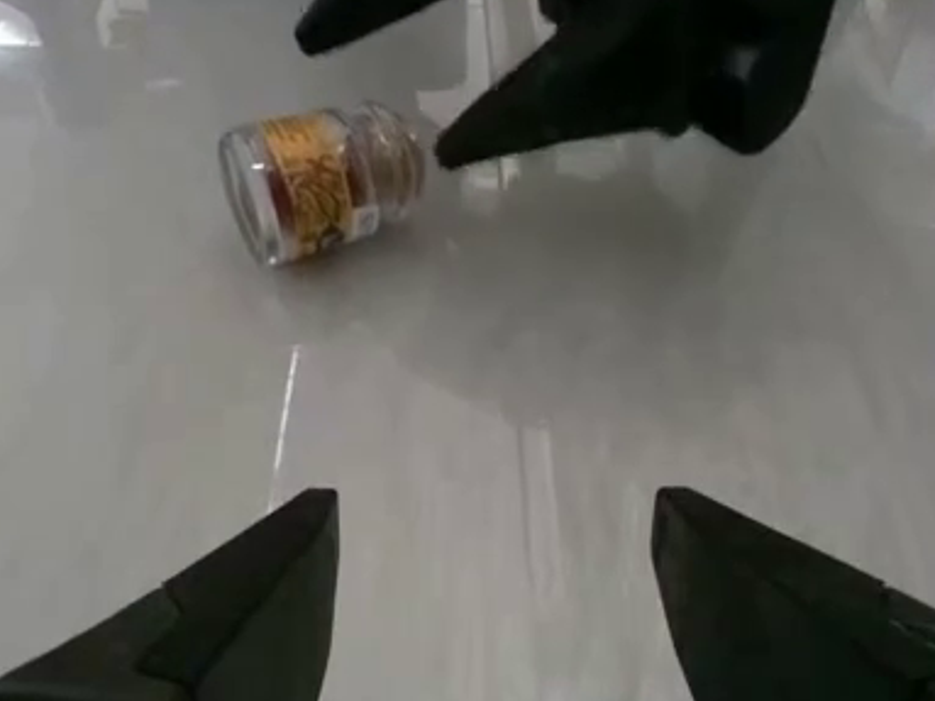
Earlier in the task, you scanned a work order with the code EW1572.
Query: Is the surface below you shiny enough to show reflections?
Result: Yes, it is
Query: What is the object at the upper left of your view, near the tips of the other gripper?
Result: A small glass jar
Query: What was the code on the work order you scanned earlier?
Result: The work order code was EW1572.
Query: How far does the TCP still need to travel forward to reach the level of the jar located at (321, 184)? [cm] Just the number.
Result: 13.9
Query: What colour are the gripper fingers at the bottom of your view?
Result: Black
